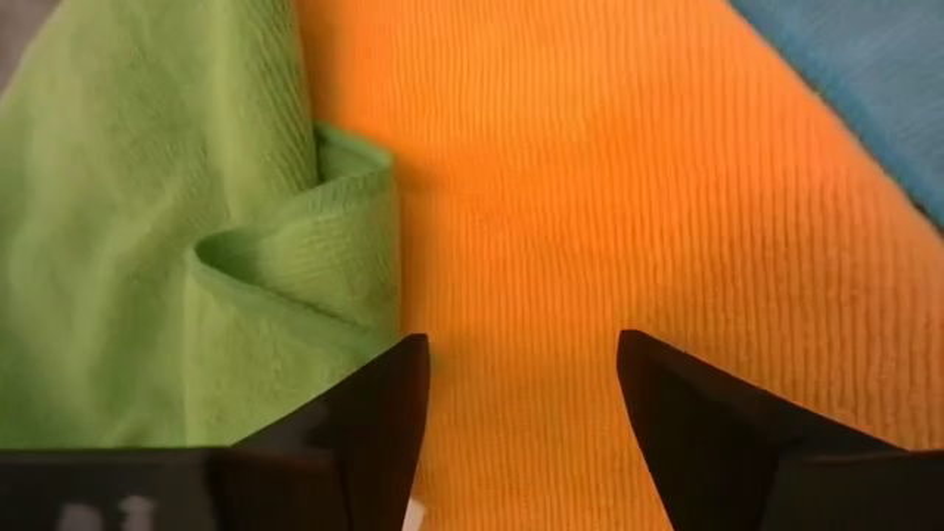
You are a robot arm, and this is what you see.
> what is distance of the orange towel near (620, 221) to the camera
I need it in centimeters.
11.2
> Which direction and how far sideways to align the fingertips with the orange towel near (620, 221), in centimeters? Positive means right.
+2.4
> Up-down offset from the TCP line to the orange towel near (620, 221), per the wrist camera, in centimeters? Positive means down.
-2.8
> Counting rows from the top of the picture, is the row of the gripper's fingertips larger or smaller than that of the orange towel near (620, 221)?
larger
